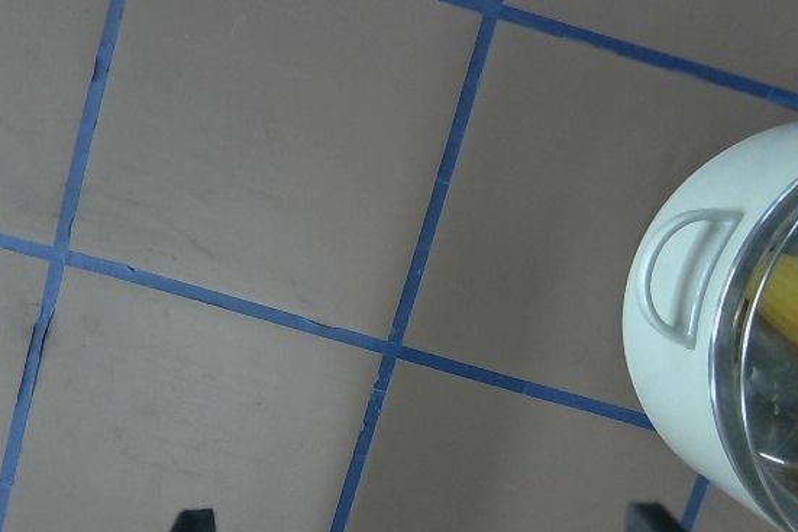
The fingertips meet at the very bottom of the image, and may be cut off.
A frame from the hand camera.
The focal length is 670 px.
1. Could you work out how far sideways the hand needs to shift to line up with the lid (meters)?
0.242 right
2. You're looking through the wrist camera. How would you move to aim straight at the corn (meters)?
0.247 right / 0.017 up
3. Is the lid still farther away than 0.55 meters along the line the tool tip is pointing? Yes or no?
no
